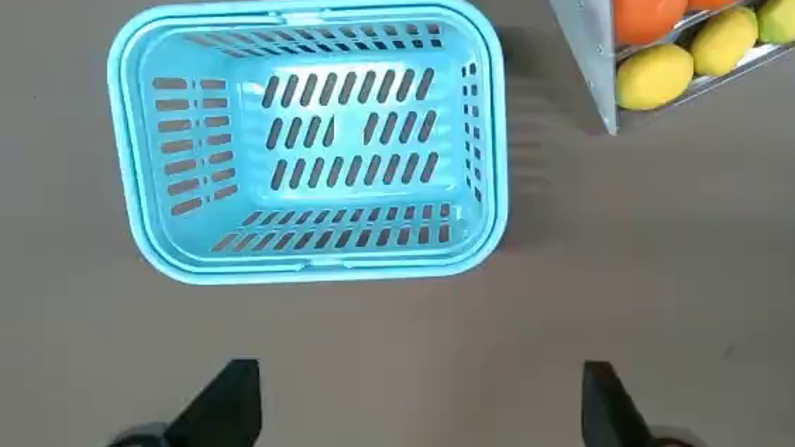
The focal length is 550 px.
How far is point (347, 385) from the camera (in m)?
0.68
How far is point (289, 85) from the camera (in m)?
0.62
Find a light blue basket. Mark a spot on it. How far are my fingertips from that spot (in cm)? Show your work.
Where the fingertips would meet: at (424, 370), depth ≈ 15.6 cm
Light blue basket: at (305, 138), depth ≈ 62.7 cm
Ahead = object depth − fingertip depth = 62.7 − 15.6 = 47.1 cm
Right of the fingertips ≈ -16.2 cm
Down from the fingertips ≈ -11.2 cm
Total distance = √(ahead² + right² + down²) = √(47.1² + (-16.2)² + (-11.2)²) = 51.1 cm
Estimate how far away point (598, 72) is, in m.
0.55
